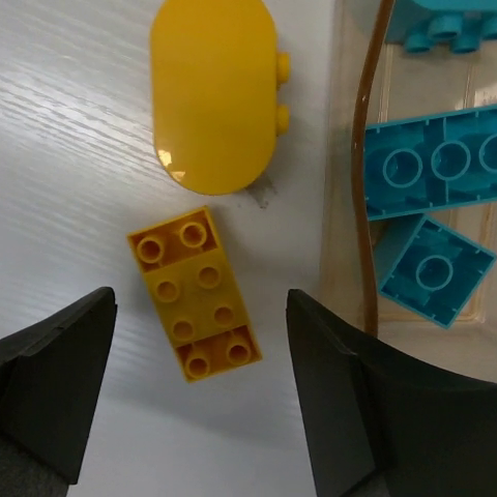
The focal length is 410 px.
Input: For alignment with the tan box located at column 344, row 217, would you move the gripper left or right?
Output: right
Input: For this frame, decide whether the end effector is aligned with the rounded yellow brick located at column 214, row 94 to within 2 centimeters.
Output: nope
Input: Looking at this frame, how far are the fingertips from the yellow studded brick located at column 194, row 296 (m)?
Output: ~0.002 meters
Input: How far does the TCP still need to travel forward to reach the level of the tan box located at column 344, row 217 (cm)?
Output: ~3.1 centimeters
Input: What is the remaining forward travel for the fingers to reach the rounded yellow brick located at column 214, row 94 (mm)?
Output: ~34 millimeters
